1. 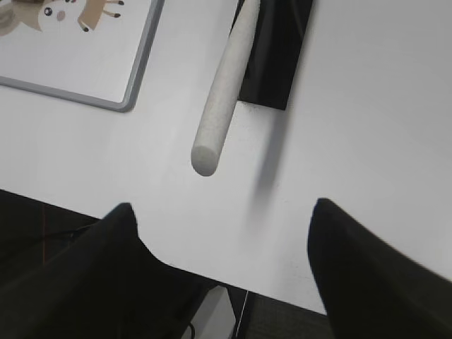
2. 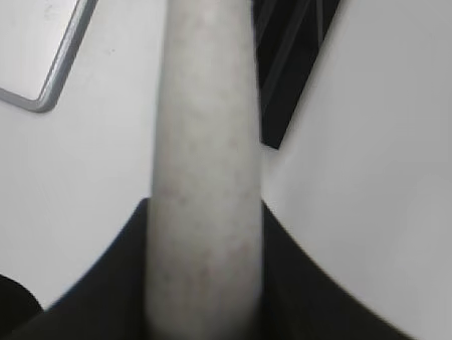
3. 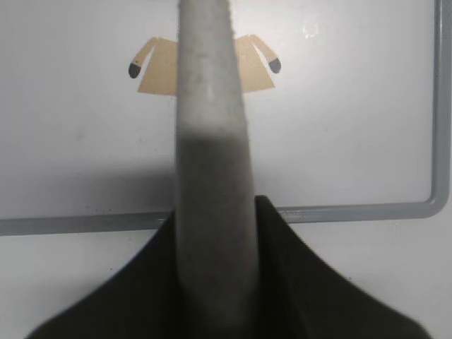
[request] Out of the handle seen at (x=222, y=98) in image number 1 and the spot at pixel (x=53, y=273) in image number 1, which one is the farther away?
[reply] the handle seen at (x=222, y=98) in image number 1
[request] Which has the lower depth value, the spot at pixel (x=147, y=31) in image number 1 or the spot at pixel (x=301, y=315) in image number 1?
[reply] the spot at pixel (x=147, y=31) in image number 1
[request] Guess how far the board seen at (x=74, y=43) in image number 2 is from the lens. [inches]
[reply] approx. 13.7 inches
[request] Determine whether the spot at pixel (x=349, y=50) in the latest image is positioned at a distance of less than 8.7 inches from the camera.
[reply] yes
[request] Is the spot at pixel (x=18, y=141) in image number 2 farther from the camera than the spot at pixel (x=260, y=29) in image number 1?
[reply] yes
